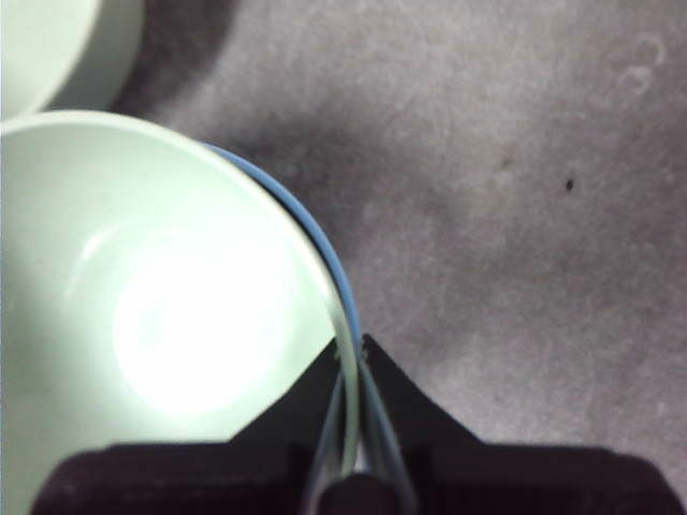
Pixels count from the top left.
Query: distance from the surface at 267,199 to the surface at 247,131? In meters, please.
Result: 0.103 meters
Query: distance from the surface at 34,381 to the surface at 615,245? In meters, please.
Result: 0.210 meters
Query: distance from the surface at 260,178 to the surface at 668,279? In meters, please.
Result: 0.149 meters
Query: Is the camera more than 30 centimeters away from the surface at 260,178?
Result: no
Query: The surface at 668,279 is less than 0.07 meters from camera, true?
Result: no
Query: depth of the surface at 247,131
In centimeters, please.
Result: 21.0 centimeters
